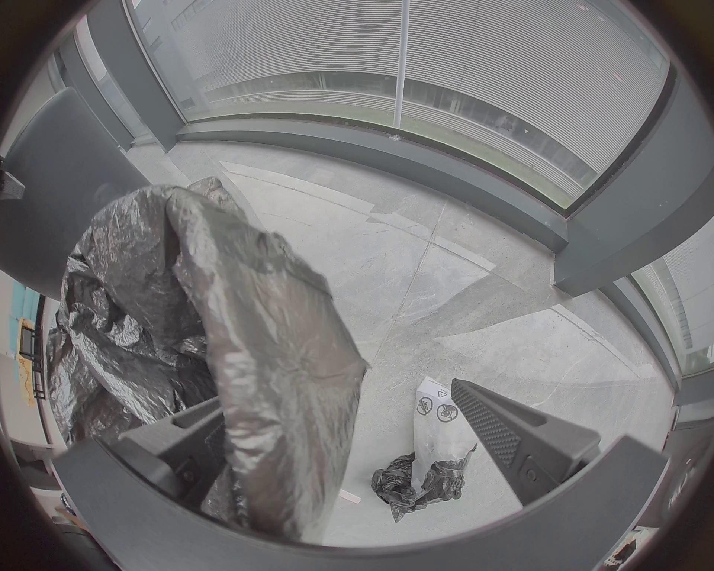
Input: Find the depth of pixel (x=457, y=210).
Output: about 33.1 cm
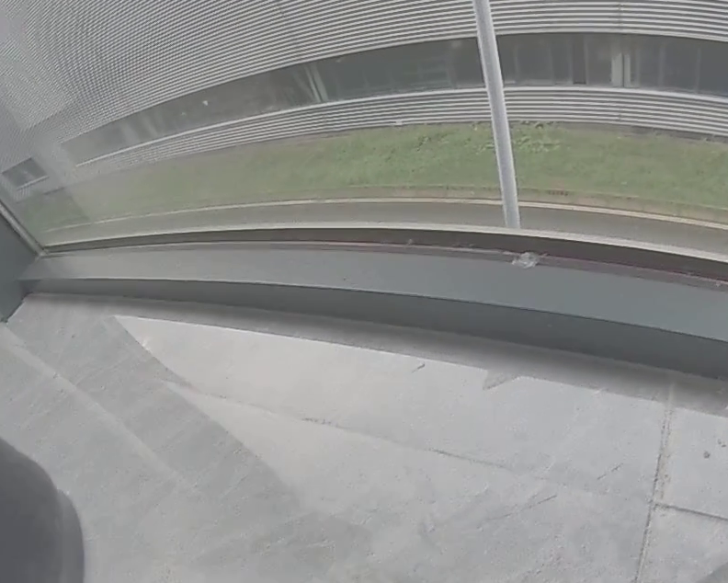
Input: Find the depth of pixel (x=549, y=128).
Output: about 37.8 cm
